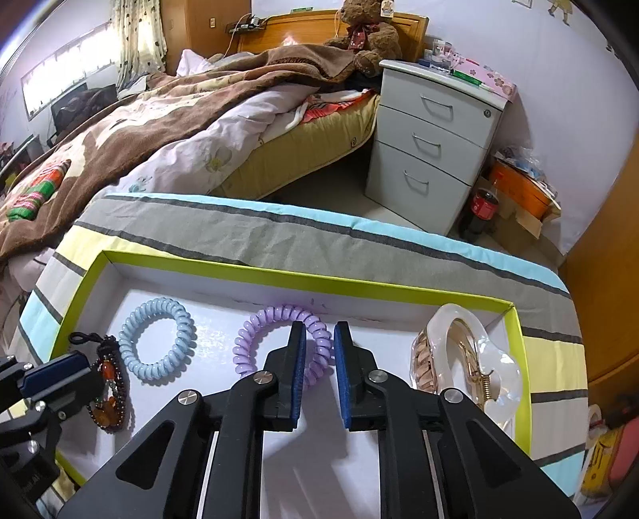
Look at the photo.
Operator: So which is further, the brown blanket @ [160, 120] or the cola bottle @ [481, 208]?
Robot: the cola bottle
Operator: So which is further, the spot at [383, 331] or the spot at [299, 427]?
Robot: the spot at [383, 331]
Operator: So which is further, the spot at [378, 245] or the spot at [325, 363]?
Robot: the spot at [378, 245]
